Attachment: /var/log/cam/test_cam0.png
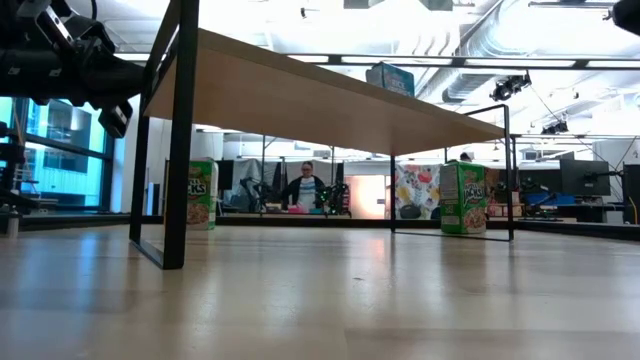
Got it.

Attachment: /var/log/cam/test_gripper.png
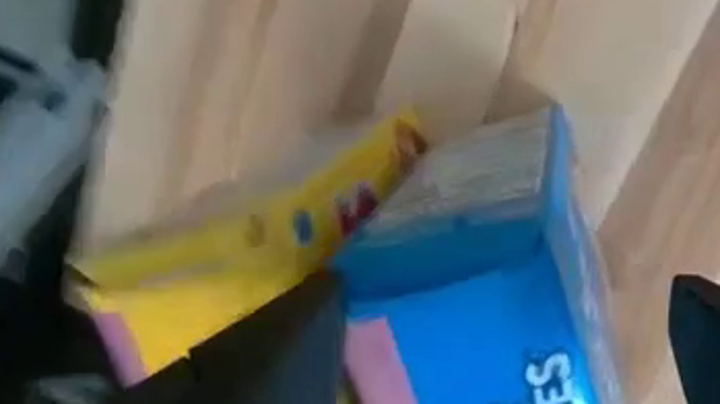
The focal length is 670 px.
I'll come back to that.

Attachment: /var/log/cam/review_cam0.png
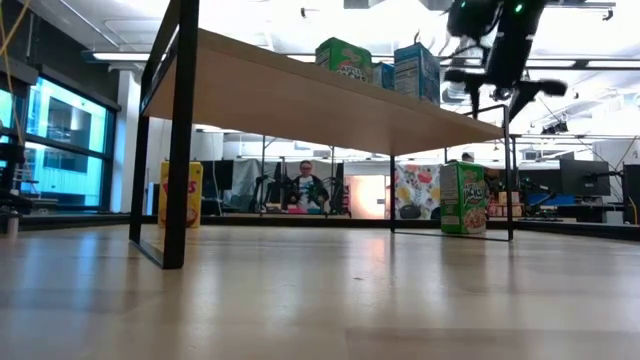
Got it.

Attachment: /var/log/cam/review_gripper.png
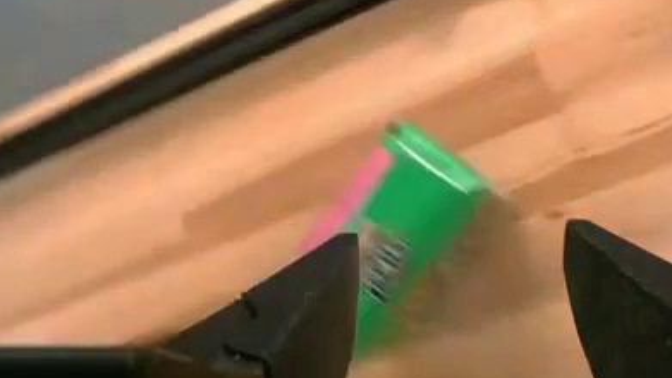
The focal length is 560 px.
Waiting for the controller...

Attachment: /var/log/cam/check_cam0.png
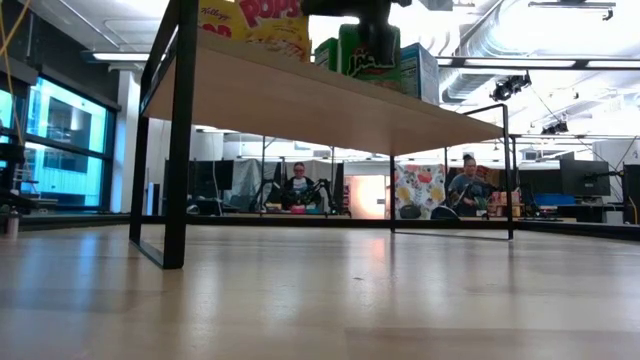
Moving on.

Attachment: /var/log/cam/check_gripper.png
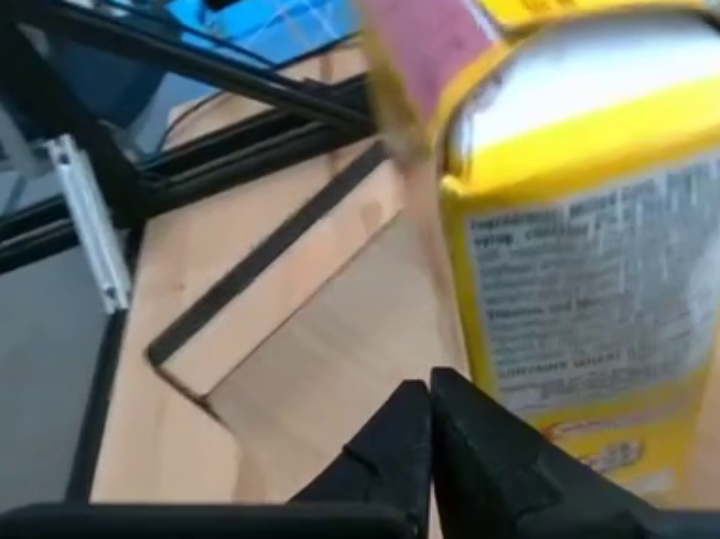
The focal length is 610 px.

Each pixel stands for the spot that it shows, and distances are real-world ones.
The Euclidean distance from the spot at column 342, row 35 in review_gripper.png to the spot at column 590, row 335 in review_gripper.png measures 26.6 centimeters.
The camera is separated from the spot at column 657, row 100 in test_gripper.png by 20.6 centimeters.
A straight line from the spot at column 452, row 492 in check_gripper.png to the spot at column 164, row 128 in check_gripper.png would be 65.9 centimeters long.
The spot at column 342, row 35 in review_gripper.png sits 32.5 centimeters from the camera.
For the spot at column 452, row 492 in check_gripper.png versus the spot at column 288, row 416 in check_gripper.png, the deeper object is the spot at column 288, row 416 in check_gripper.png.
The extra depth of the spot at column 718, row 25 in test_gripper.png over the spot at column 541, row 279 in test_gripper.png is 7.9 centimeters.
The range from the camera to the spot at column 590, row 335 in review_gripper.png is 8.9 centimeters.
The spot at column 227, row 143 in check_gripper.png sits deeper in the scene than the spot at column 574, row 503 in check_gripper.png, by 54.1 centimeters.
